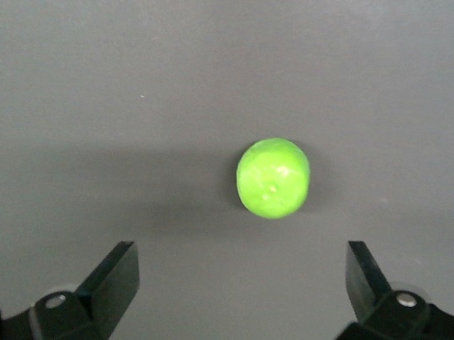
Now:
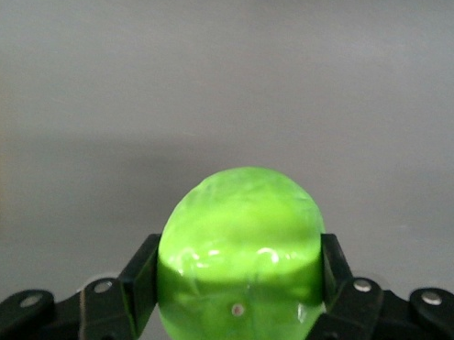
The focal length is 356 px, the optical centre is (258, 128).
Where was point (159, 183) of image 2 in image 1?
[105, 151]
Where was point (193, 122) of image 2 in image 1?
[141, 81]
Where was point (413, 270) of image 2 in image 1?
[389, 249]
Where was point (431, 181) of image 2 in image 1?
[408, 148]
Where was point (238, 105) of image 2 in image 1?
[190, 62]
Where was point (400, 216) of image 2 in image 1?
[374, 188]
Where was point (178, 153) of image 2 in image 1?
[126, 117]
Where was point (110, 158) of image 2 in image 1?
[51, 123]
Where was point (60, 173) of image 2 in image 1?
out of view
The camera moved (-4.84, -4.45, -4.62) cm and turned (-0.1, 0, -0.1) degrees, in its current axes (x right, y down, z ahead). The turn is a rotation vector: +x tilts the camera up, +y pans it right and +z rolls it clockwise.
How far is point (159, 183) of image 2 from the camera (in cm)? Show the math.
In image 1: (105, 151)
Lens distortion: small
Corrected for the turn = (105, 151) rotated by (0.1, 0, 0.1) degrees = (105, 150)
Disparity in x = 105 - 159 = -54 px
Pixels from centre = 105 - 258 = -153 px
Depth = (focal length · move right - pixels from centre · move ahead) / disparity = (356 · (-4.84) - (-153) · (-4.62)) / (-54) = (-1723.04 - 706.86) / (-54) = -2429.9 / (-54) = 45.0 cm
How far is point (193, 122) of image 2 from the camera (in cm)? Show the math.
In image 1: (141, 81)
Lens distortion: small
Corrected for the turn = (141, 81) rotated by (0.1, 0, 0.1) degrees = (141, 80)
Disparity in x = 141 - 193 = -52 px
Pixels from centre = 141 - 258 = -117 px
Depth = (focal length · move right - pixels from centre · move ahead) / disparity = (356 · (-4.84) - (-117) · (-4.62)) / (-52) = (-1723.04 - 540.54) / (-52) = -2263.58 / (-52) = 43.5 cm
